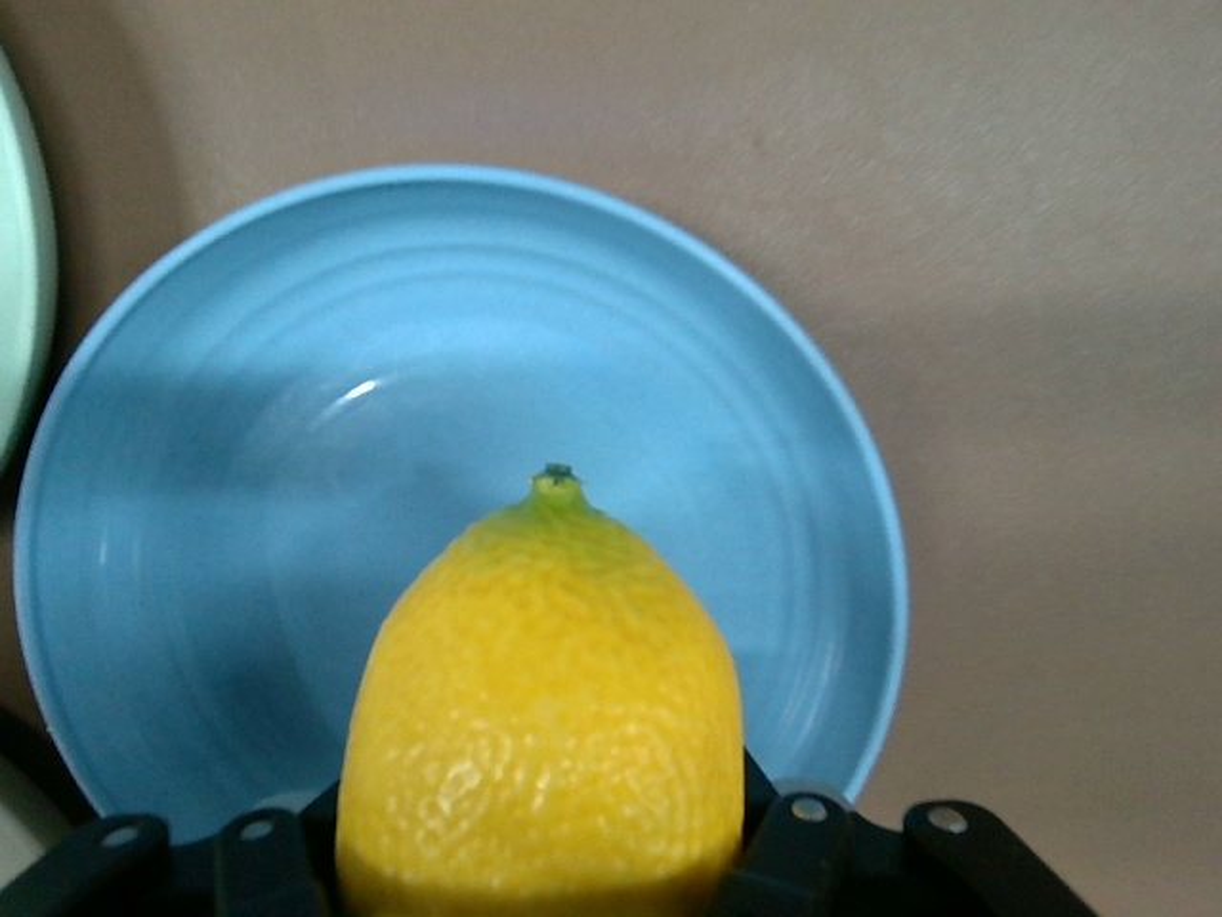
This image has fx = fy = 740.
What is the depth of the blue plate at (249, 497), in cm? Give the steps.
Real span ~ 18.6 cm
Opposite edges: (16, 518), (885, 470)
Apparent span = sqrt((885 - 16)**2 + (518 - 470)**2) = 870 px
Depth = focal length * real span / apparent span = 740 * 18.6 / 870 = 15.8 cm
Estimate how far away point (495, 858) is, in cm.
8.9
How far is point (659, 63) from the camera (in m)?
0.163
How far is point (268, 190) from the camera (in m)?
0.170
